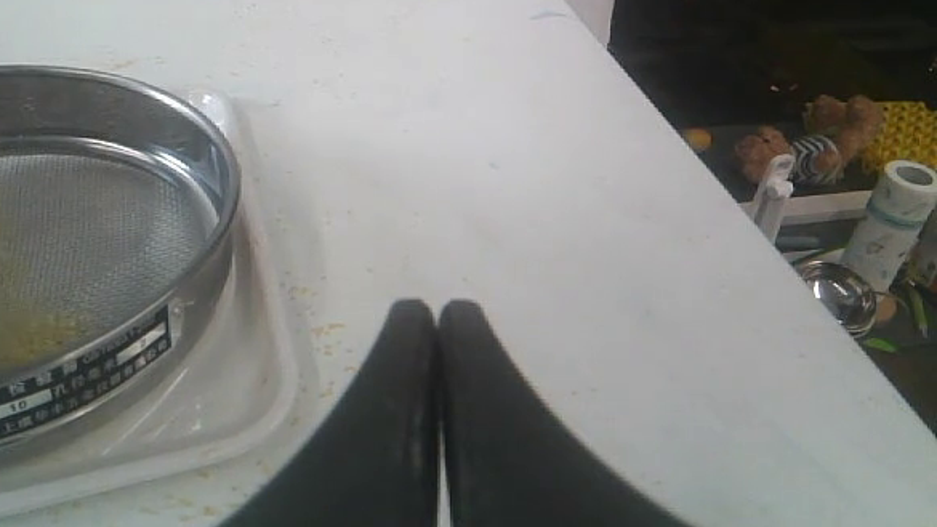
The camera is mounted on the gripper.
Input: Tell me the sideways offset of the sieve at (202, 202) relative to the end effector. A rough figure will do.
Output: About 108mm to the left, I think.
Input: Where does the white tray at (257, 361) sit, left or right, with respect to the gripper?
Output: Going by the photo, left.
Input: Forward gap along the gripper's axis between gripper tips and the white tray at (257, 361)? A rough figure will do.
Output: 174mm.
Input: What is the forward (approach-axis) distance from the jaw tips to the sieve at (202, 202)? A rough figure will do.
Output: Estimated 261mm.
